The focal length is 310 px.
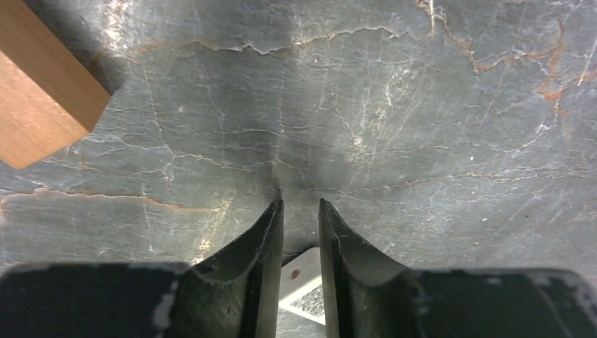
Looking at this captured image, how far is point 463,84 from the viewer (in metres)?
0.13

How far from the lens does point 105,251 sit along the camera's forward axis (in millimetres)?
147

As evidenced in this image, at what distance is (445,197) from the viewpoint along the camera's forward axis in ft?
0.58

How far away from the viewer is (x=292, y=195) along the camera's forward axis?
0.490ft

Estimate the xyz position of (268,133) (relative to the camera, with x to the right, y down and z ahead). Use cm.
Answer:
(-1.2, -1.4, 12.6)

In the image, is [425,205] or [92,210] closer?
[92,210]

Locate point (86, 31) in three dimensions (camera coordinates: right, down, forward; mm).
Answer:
(-62, -40, 92)

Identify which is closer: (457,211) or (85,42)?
(85,42)

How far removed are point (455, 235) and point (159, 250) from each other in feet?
0.59

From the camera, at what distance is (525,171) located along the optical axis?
0.18m

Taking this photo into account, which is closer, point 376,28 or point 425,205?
point 376,28

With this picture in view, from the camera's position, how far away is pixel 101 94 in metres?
0.10

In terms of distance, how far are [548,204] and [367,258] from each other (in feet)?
0.63

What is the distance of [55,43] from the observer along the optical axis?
0.09 m

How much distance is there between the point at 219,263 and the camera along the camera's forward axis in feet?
0.26

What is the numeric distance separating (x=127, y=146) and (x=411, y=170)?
127 millimetres

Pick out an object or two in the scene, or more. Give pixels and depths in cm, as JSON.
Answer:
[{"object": "wooden block", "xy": [38, 104], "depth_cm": 7.9}, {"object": "grey marbled table", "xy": [442, 104], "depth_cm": 13.4}]

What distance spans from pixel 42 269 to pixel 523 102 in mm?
179
